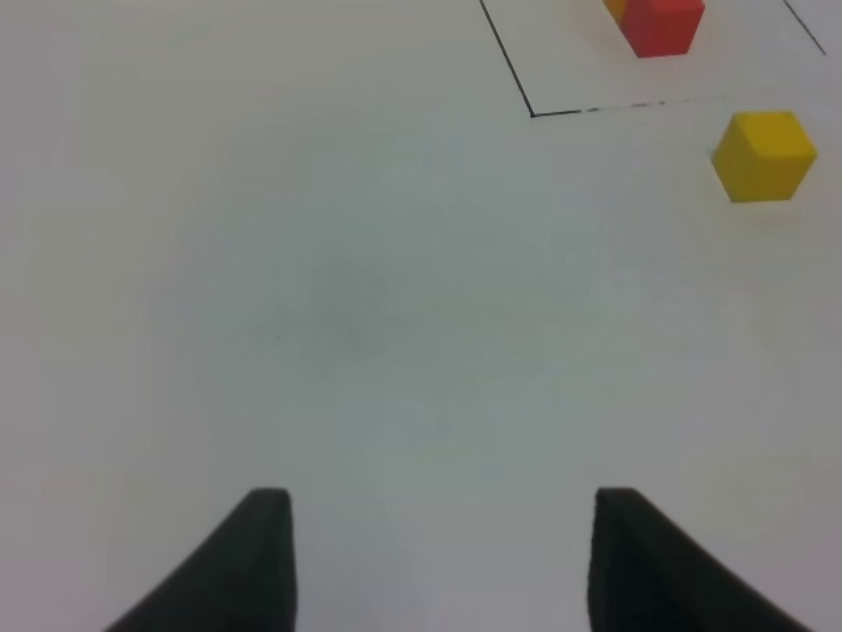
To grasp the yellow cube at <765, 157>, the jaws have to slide right.
